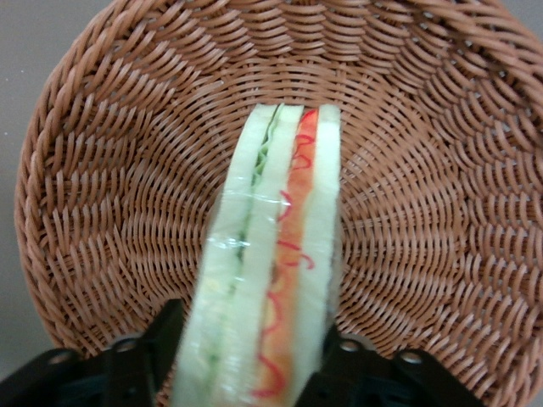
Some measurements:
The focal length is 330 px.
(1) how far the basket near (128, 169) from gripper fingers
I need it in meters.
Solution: 0.120
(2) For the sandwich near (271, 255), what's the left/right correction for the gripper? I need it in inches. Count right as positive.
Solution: +0.4
